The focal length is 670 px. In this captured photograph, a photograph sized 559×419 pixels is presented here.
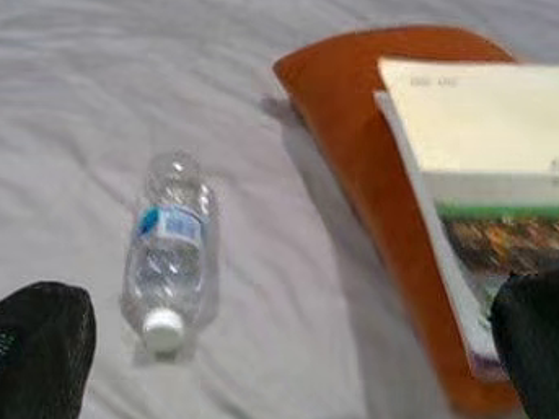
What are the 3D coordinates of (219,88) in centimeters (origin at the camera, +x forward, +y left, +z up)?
(78.2, 7.1, 13.9)

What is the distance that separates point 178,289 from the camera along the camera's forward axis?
46.6 centimetres

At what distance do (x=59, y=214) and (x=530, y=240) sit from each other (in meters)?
0.38

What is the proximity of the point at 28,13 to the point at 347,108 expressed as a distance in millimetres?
591

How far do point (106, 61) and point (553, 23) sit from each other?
0.60 meters

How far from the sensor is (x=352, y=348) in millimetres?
457

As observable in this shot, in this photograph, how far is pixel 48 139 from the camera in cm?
67.4

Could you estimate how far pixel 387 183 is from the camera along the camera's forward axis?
0.49 m

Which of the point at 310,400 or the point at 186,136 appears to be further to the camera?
the point at 186,136

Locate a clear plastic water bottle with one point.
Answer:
(170, 253)

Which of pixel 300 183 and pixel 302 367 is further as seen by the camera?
pixel 300 183

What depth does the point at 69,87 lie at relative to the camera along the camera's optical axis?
2.538 ft

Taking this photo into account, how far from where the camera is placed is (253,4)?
990mm

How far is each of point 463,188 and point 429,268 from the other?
0.05m

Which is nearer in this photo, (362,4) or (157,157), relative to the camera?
(157,157)

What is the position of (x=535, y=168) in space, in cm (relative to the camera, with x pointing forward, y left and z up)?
(43.0, -16.2, 2.5)

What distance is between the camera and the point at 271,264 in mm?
526

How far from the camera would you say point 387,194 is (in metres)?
0.48
